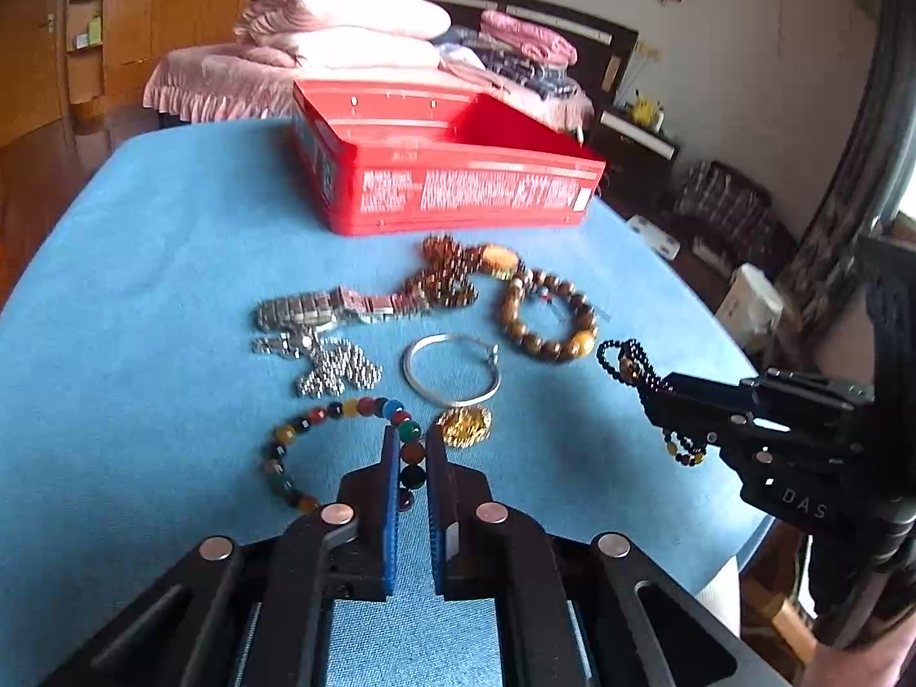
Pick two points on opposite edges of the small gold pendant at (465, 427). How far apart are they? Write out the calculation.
Physical span ≈ 1.8 cm
Edges: (463, 407), (467, 447)
Span in pixels = √((467 - 463)² + (447 - 407)²) = 40 px
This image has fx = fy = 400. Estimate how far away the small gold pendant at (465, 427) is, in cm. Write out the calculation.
Distance = focal length · physical span / span in pixels = 400 · 1.8 / 40 = 18.0 cm
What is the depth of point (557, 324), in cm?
23.6
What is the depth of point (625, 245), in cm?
34.5
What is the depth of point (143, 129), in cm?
206.8
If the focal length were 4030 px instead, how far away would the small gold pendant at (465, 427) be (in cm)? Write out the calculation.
Distance = focal length · physical span / span in pixels = 4030 · 1.8 / 40 = 181.3 cm
